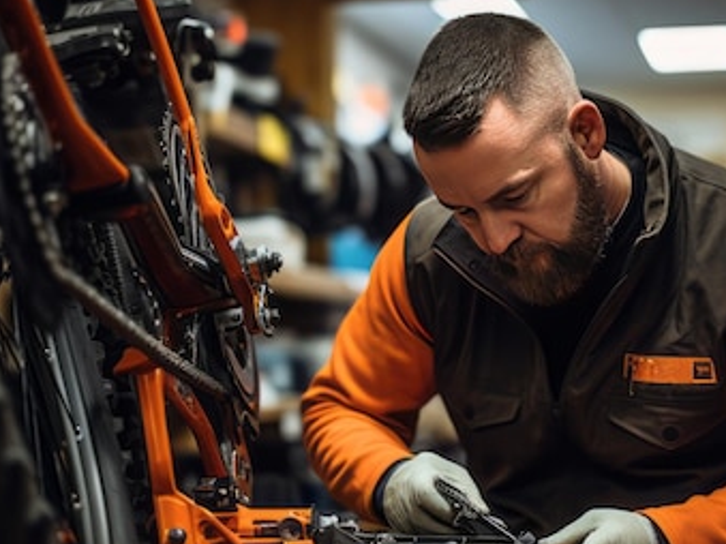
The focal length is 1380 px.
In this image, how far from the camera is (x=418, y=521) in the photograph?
1.49 m

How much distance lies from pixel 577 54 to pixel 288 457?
159 cm

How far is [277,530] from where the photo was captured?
1.10m

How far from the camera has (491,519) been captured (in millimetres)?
1299

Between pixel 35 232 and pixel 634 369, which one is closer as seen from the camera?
pixel 35 232

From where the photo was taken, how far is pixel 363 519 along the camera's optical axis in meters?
1.67

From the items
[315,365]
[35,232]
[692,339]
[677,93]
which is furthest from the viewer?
[677,93]

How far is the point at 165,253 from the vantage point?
1.13m

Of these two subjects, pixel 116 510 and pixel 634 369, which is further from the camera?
pixel 634 369

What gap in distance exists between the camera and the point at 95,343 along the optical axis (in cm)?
115

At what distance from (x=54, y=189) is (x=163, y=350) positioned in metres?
0.22

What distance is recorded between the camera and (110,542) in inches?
39.5

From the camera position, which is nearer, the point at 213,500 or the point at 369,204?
the point at 213,500

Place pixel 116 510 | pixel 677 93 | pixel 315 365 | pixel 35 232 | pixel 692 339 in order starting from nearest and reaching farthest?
pixel 35 232 → pixel 116 510 → pixel 692 339 → pixel 315 365 → pixel 677 93

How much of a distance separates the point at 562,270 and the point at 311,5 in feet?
11.0

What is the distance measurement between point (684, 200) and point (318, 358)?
2498 mm

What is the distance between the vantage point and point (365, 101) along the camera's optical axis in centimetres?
643

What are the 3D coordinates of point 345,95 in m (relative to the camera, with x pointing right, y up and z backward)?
(-0.08, 0.81, -6.41)

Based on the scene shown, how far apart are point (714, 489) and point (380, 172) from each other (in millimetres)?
3090

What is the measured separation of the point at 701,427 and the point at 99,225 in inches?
32.0

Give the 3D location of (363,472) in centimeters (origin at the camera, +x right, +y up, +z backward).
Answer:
(0, -24, -164)

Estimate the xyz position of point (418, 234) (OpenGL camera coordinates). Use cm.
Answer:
(7, 5, -179)

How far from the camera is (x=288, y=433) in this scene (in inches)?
157
